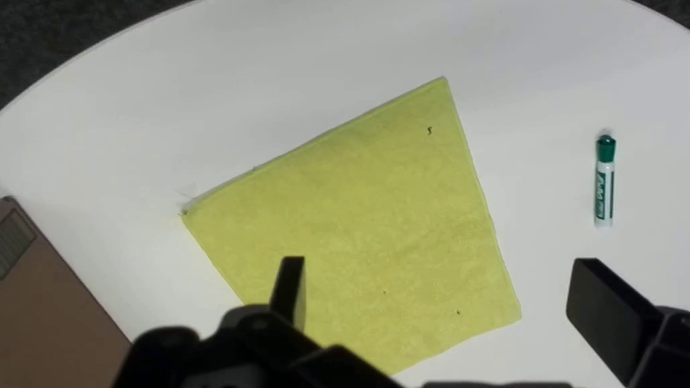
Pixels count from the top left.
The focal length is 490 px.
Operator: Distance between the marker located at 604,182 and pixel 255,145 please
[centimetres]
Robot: ~40.7 centimetres
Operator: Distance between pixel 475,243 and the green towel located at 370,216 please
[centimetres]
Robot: ~13.9 centimetres
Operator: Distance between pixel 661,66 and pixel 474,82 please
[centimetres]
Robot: ~19.9 centimetres
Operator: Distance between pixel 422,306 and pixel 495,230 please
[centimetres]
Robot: ~14.0 centimetres
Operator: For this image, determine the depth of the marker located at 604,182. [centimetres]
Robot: ~58.3 centimetres
